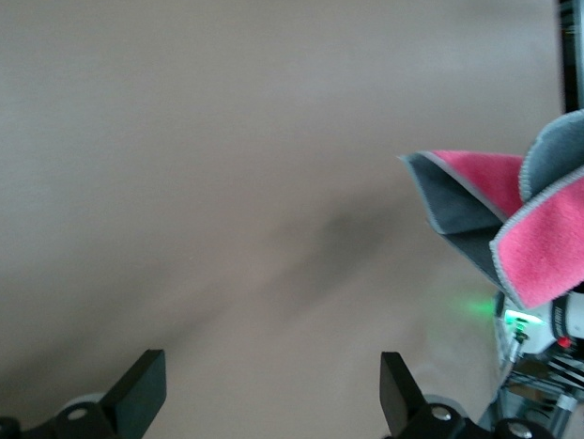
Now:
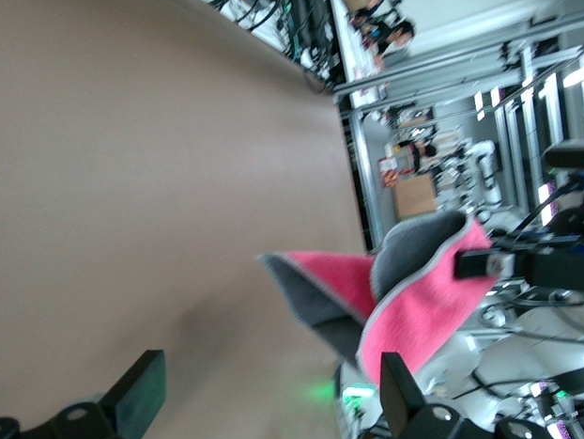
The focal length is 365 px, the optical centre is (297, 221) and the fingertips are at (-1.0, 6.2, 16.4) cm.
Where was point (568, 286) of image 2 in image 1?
out of view
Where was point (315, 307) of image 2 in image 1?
[454, 212]
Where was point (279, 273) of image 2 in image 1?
[420, 174]
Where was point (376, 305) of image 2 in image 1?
[522, 207]
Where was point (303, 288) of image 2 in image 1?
[444, 190]
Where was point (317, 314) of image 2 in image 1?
[457, 220]
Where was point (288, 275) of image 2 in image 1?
[430, 177]
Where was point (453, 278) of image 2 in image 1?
out of view
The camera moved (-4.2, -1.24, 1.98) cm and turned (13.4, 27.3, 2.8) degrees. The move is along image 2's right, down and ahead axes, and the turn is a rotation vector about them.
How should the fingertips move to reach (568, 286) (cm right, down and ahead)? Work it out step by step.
Same point in image 1: out of view, so can't triangulate
Depth ≈ 25.4 cm
Right of the camera ≈ 19.1 cm
Down from the camera ≈ 4.6 cm
From the fingertips = (right, down, depth) − fingertips = (19.1, 4.6, 25.4) − (-1.0, 6.2, 16.4) = (20.1, -1.6, 9.0) cm
If I closed now, would that point be between the fingertips? no
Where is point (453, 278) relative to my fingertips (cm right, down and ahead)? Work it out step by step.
Same point in image 1: out of view, so can't triangulate
Depth ≈ 27.8 cm
Right of the camera = (x − centre x) × depth / focal length = (453 − 297) × 27.8 / 365 = 11.9 cm
Down from the camera = (y − centre y) × depth / focal length = (278 − 221) × 27.8 / 365 = 4.3 cm
From the fingertips = (right, down, depth) − fingertips = (11.9, 4.3, 27.8) − (-1.0, 6.2, 16.4) = (12.9, -1.9, 11.4) cm
If I closed now, would that point be between the fingertips? no
